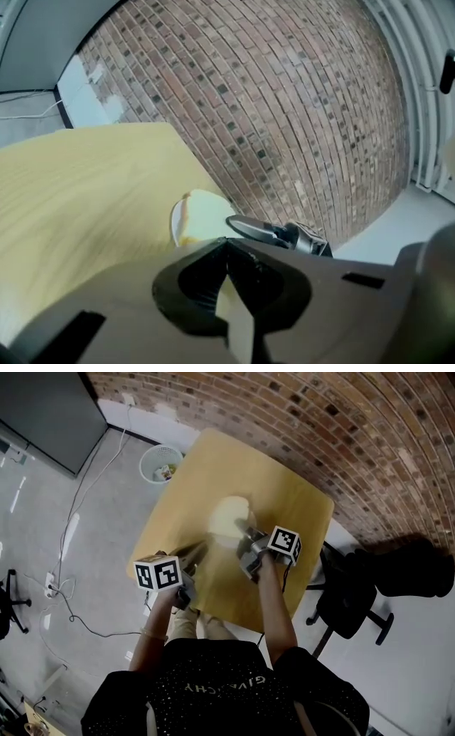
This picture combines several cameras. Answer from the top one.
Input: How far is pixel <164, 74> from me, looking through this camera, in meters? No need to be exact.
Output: 0.50 m
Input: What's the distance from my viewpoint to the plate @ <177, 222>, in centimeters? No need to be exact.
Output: 21 cm
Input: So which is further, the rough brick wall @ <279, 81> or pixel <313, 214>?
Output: pixel <313, 214>
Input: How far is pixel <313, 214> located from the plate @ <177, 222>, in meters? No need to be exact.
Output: 0.99 m
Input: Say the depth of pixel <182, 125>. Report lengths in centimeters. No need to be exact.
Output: 61 cm
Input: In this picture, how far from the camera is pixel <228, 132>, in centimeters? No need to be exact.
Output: 63 cm
